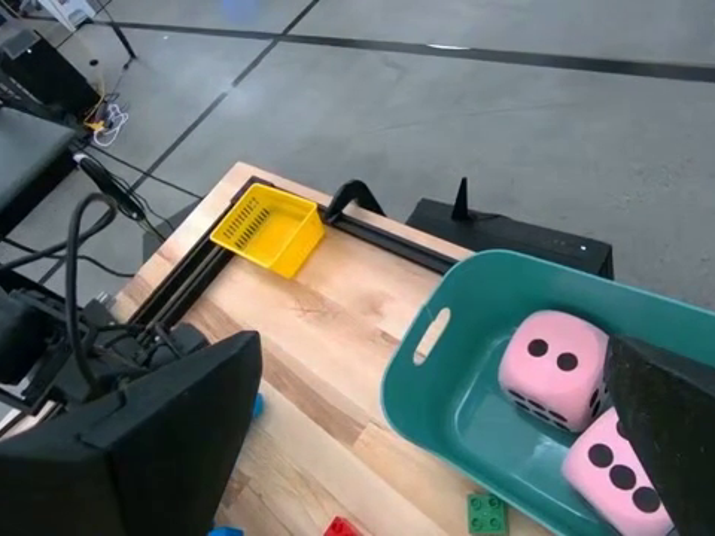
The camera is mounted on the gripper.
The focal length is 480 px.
[INFO] camera range to the point at (204, 307) (centimeters): 75.5
[INFO] Euclidean the point at (489, 189)–the point at (514, 472) (centimeters): 148.2
[INFO] the point at (514, 472) camera depth (centimeters): 43.5
[INFO] the point at (170, 85) observed depth (centimeters): 356.0
[INFO] lens-to-point at (489, 189) distance (centimeters): 179.1
[INFO] which nearer the point at (248, 81) vs the point at (295, 496): point at (295, 496)
